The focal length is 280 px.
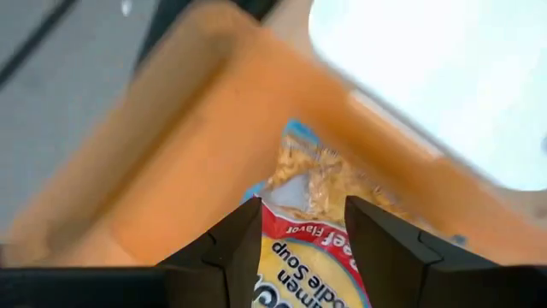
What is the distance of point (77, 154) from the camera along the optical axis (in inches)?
6.11

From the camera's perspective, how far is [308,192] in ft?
0.546

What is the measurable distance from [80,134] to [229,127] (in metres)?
0.127

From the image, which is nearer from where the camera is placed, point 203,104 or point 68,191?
point 68,191

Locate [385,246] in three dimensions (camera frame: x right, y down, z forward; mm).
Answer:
(30, 24, 74)

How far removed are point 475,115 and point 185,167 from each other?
0.222 metres

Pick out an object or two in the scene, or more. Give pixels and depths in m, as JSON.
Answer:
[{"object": "packet", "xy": [309, 213], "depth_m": 0.165}]

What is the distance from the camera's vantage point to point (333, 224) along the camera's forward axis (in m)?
0.162

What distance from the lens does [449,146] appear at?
129mm

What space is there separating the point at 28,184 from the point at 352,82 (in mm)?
265

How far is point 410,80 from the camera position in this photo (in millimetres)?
210

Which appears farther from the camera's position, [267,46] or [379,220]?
[267,46]

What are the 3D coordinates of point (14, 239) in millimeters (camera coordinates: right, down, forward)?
(-147, 46, 155)

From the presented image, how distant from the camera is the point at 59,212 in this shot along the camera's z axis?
17.1 centimetres

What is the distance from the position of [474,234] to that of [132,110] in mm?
245

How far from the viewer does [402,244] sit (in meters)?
0.067

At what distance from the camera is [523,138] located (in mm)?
143

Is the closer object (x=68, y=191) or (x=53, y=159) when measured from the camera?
(x=68, y=191)
